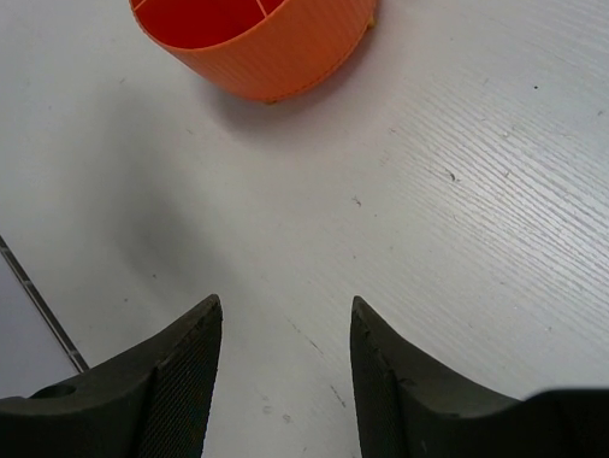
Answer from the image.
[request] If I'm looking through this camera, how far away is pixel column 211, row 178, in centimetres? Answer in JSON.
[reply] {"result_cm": 36.8}
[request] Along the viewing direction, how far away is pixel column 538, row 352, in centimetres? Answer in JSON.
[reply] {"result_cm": 24.9}
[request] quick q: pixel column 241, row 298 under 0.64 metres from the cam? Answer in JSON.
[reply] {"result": true}
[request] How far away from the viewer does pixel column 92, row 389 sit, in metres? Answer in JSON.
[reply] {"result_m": 0.075}
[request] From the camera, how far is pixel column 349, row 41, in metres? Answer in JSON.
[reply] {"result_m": 0.295}
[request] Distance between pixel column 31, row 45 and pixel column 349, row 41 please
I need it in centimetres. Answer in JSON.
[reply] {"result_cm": 39.1}
